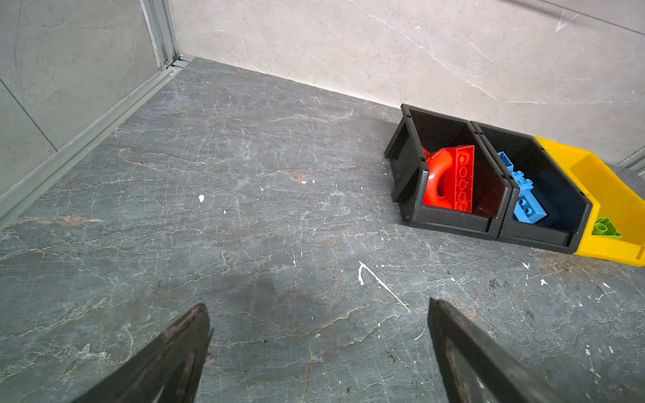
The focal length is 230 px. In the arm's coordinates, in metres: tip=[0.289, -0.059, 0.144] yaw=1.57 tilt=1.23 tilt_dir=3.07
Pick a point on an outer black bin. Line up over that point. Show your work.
Outer black bin: at (426, 129)
Where the gripper would land: (287, 371)
Gap right in the image ~ 0.195 m
Gap up in the image ~ 0.298 m
Image right, in the arm's axes = (cos(yaw), sin(yaw)) = (cos(1.57), sin(1.57)) = (0.001, 1.000)
Image up, in the arm's axes = (-sin(yaw), cos(yaw)) = (-1.000, 0.001)
Move = gap right * image right + gap up * image up = 0.195 * (0.001, 1.000) + 0.298 * (-1.000, 0.001) = (-0.298, 0.195) m
New position = tip + move = (0.289, -0.059) + (-0.298, 0.195) = (-0.009, 0.136) m
Length of the move = sqrt((-0.298)**2 + 0.195**2) = 0.356 m
Lined up before moving (within 0.02 m)? 0.356 >= 0.02, so no
